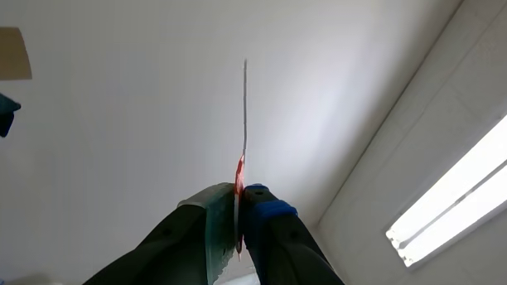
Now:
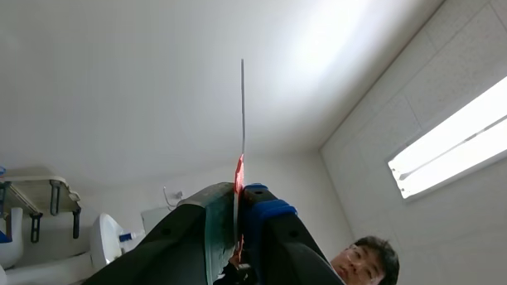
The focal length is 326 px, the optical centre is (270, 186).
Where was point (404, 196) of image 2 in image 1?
[407, 265]
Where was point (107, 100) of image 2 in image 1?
[108, 203]
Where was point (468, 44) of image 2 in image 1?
[436, 118]
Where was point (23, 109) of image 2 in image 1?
[28, 220]
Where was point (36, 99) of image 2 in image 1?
[40, 209]
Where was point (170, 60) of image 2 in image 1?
[167, 161]
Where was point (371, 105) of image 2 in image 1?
[359, 179]
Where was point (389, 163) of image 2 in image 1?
[387, 233]
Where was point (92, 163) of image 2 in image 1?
[92, 265]
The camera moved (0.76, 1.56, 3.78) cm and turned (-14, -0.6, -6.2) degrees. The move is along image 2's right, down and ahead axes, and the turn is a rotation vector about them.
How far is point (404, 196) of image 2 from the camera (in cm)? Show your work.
Match in image 1: (407, 265)
Lens distortion: small
Corrected for the turn = (407, 265) rotated by (14, 0.6, 6.2) degrees = (402, 198)
Parallax in x = 402 − 404 = -2 px, too small to triangulate
Estimated depth ≈ 199.2 cm
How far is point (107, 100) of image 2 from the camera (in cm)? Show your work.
Match in image 1: (108, 203)
Lens distortion: small
Corrected for the turn = (108, 203) rotated by (14, 0.6, 6.2) degrees = (112, 105)
Parallax in x = 112 − 107 = 5 px, too small to triangulate
Estimated depth ≈ 148.6 cm
